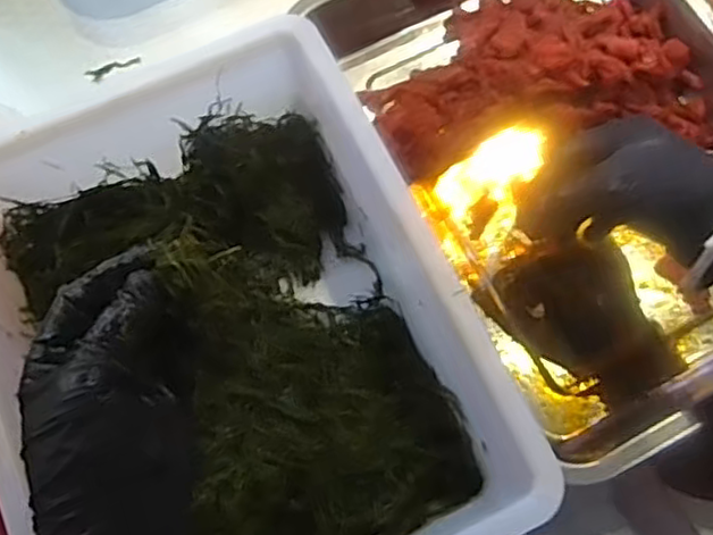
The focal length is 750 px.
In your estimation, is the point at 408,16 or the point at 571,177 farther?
the point at 408,16

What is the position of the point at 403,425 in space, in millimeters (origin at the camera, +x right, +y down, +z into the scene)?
(28, 92, 436)

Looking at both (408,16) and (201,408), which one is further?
(408,16)

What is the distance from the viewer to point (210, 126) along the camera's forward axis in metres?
0.467

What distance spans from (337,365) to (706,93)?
311 millimetres

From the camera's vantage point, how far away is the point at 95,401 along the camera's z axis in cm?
29.3

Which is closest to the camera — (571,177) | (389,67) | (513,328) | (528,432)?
(528,432)

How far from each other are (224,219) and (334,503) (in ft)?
0.605

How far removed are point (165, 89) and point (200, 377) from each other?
0.560 feet

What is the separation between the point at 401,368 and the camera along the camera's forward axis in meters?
0.443

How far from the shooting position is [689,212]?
35.7 centimetres

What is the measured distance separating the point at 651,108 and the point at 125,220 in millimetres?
353

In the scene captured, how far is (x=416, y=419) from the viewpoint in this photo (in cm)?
43.0

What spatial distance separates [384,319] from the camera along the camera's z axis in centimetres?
45.4

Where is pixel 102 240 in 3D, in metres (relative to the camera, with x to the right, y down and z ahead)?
(-0.158, -0.017, 0.470)

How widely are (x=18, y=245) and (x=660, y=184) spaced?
363 millimetres

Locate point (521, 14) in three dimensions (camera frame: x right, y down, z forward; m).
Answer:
(0.114, -0.174, 0.518)

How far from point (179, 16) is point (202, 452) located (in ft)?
1.060

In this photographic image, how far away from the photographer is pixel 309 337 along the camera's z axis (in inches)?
17.91

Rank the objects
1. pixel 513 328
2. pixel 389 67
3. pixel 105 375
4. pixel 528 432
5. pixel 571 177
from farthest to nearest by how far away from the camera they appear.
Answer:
pixel 389 67 > pixel 513 328 > pixel 571 177 > pixel 528 432 > pixel 105 375

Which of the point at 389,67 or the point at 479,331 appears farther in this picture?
the point at 389,67

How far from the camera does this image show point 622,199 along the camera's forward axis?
373mm

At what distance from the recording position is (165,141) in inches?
18.44
